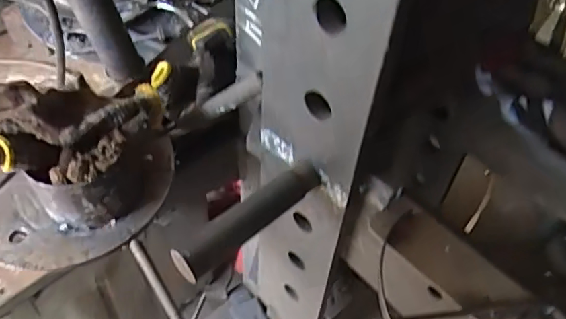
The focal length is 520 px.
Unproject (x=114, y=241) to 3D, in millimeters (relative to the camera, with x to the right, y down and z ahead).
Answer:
(-179, 87, 551)

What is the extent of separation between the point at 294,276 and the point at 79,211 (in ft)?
1.011

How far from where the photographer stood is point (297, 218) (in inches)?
23.54

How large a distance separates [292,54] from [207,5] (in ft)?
1.617

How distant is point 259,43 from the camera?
612mm

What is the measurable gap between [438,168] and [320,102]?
1.327ft

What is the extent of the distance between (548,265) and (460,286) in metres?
1.278

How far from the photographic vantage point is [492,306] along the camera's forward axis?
0.389 m

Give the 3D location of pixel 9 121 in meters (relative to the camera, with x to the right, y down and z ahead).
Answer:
(-0.263, -0.037, 0.500)

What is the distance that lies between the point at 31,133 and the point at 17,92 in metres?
0.041

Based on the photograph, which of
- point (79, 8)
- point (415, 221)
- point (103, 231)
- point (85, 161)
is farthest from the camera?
point (79, 8)

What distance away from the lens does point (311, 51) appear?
424 mm

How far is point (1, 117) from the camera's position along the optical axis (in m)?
0.495

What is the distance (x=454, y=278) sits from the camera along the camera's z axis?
0.406 m

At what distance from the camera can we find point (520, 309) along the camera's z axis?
0.390 metres

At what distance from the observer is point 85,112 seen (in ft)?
1.714

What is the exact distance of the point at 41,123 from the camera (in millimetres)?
497

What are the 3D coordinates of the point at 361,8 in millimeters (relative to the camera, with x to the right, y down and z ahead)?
(54, -103, 356)

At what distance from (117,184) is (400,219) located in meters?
0.276

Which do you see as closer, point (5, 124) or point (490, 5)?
point (5, 124)

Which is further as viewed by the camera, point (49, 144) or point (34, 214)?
point (34, 214)

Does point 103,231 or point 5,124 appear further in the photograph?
point 103,231

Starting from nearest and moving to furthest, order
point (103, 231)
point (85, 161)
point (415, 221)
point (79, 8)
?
point (415, 221), point (85, 161), point (103, 231), point (79, 8)
